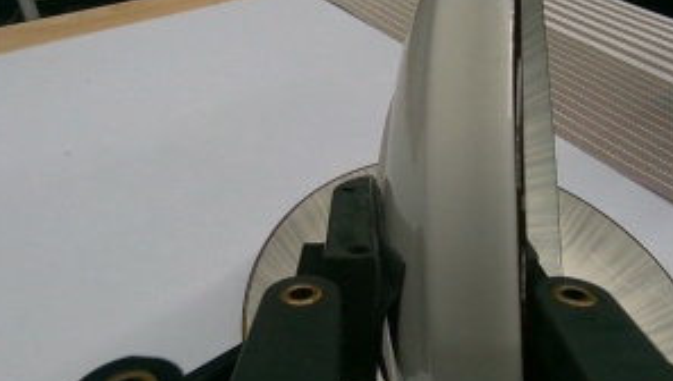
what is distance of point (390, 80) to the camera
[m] Approximately 0.391 m.
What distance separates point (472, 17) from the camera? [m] Approximately 0.073 m.
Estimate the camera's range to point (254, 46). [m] Approximately 0.424 m.
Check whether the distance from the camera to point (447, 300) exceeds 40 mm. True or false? True.
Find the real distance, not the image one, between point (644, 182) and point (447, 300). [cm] Approximately 30.3 cm.
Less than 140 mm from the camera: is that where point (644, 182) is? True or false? False.
